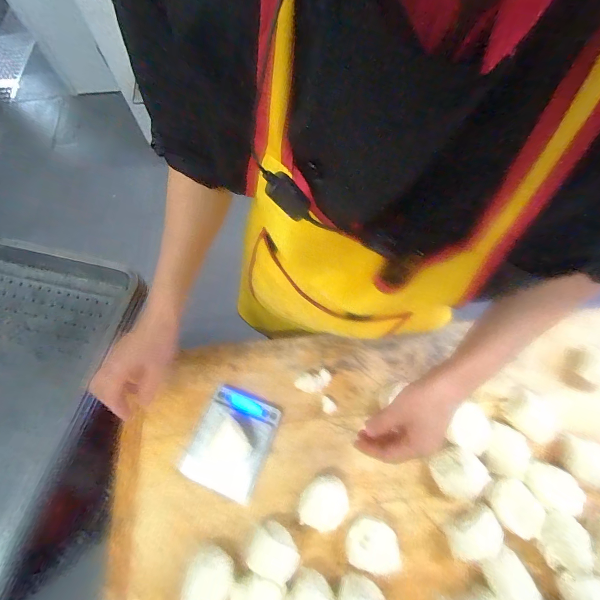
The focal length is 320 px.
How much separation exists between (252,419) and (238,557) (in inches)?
6.28

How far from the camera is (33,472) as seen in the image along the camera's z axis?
45.6 centimetres

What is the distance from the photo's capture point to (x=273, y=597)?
1.183 ft

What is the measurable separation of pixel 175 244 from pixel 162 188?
6.714 feet

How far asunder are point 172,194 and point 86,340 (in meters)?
0.332

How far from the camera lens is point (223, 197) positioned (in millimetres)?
401

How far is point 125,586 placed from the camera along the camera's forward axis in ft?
1.267

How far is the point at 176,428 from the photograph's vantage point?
0.467 meters

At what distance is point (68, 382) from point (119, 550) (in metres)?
0.258

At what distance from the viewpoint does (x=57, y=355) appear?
534mm

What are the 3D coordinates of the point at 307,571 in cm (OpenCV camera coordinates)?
(0.9, 33.1, 38.7)

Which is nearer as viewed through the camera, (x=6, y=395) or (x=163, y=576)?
(x=163, y=576)

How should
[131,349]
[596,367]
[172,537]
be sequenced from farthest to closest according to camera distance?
[596,367] > [172,537] > [131,349]

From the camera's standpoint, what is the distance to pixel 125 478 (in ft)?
1.440

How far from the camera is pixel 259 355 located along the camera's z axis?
51.7cm

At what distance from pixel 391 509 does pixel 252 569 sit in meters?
0.189

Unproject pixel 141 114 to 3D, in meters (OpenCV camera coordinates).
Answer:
(-0.738, -0.865, 1.478)

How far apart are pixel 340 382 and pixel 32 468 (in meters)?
0.464

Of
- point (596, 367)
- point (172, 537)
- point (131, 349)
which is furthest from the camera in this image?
point (596, 367)

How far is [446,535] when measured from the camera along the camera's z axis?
0.406 m

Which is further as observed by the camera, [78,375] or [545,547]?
[78,375]

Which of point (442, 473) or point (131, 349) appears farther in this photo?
point (442, 473)

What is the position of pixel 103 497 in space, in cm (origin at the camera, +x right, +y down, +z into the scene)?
(-29.7, 29.9, 47.9)
